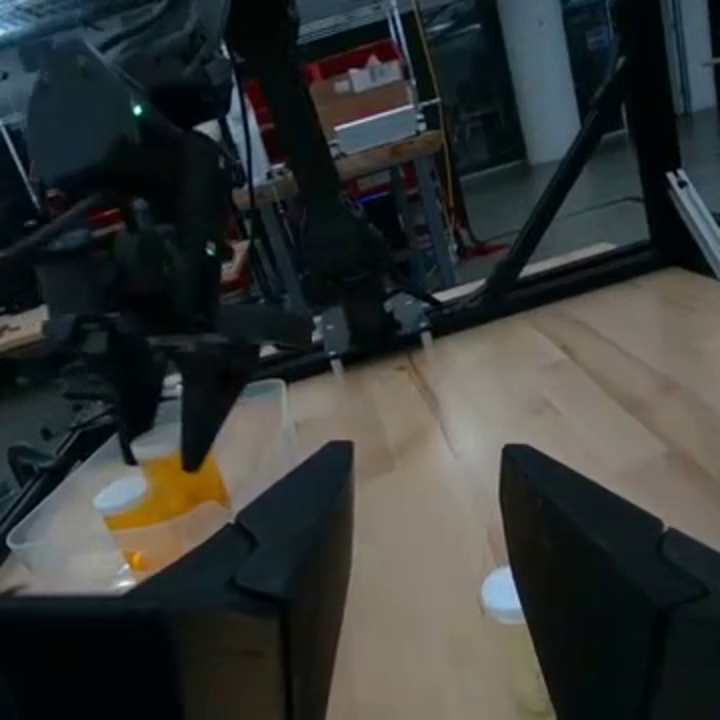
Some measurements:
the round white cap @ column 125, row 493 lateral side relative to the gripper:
left
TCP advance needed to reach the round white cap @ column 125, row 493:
28.3 cm
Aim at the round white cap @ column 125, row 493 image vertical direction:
down
